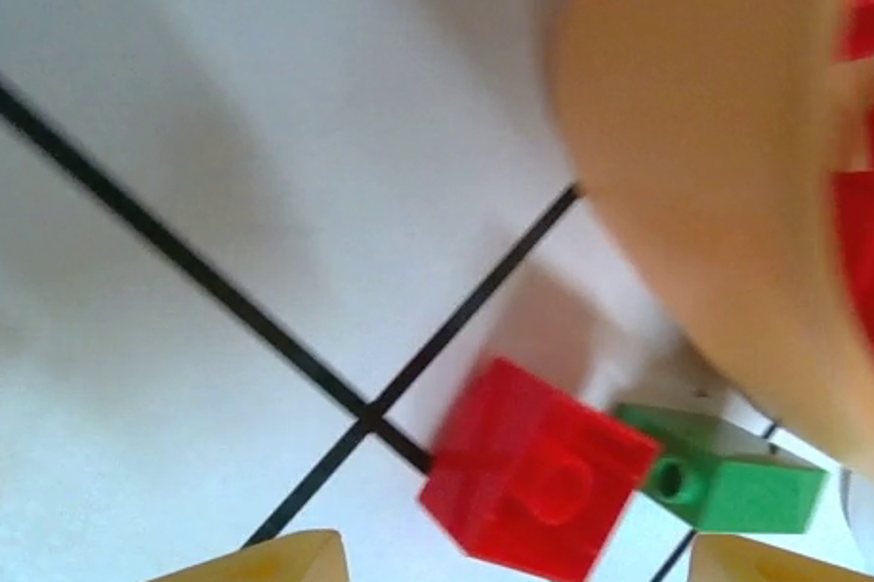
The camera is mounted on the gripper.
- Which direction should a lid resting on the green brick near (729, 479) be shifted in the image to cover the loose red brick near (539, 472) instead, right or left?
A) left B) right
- A
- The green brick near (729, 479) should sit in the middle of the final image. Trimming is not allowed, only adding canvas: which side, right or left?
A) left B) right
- B
